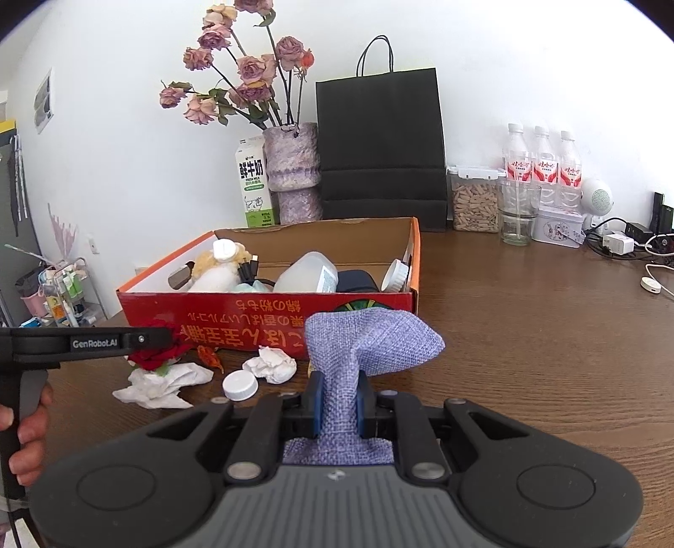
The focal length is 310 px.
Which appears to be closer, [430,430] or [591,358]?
[430,430]

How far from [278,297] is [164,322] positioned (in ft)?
0.48

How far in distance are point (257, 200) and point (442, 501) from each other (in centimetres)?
75.7

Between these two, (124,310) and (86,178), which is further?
(86,178)

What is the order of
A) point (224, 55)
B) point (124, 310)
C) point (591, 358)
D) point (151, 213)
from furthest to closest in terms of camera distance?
point (151, 213) → point (224, 55) → point (124, 310) → point (591, 358)

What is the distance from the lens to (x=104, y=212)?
3.579 feet

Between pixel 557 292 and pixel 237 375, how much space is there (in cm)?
38.4

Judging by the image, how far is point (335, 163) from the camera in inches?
23.39

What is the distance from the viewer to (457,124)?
0.56m

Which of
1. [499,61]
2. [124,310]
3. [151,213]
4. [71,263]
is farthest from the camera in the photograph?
[71,263]

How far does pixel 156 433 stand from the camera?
6.6 cm

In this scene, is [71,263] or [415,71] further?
[71,263]

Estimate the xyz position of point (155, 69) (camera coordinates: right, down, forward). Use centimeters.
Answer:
(-60.5, -77.9, 68.5)

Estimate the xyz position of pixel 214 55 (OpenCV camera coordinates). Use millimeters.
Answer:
(-347, -700, 619)

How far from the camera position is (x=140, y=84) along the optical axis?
2.379 feet

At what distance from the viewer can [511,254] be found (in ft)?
1.50

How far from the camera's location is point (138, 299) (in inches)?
11.40

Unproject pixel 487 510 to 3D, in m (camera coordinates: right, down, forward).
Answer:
(0.026, 0.035, 0.041)

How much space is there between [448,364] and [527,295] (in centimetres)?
17.3

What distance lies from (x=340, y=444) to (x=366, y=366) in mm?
50

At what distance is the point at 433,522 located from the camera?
0.04 m

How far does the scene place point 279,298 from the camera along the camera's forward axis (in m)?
0.24

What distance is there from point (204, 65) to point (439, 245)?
628 millimetres
